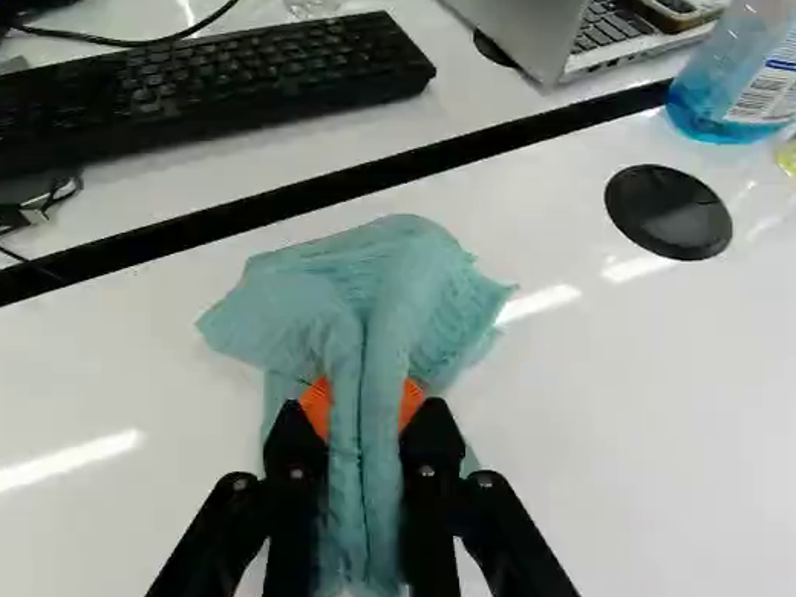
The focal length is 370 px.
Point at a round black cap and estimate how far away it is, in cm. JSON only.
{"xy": [668, 213], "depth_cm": 26.4}
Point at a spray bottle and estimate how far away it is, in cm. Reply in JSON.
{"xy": [763, 60], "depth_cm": 23.6}
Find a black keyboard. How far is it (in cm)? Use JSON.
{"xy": [181, 91], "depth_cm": 27.6}
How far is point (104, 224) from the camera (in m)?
0.259
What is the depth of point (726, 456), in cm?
19.4
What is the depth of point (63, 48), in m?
0.354
